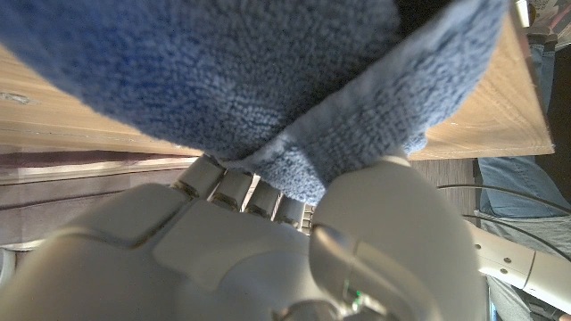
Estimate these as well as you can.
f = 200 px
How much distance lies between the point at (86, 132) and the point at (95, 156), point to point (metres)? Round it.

0.33 m

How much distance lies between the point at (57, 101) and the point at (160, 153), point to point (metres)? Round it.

0.48 m

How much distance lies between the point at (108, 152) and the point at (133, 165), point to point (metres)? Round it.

0.07 m

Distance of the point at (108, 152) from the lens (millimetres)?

573 mm

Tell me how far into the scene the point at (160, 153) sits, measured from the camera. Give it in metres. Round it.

0.63 m

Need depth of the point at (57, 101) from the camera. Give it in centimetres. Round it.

18 cm

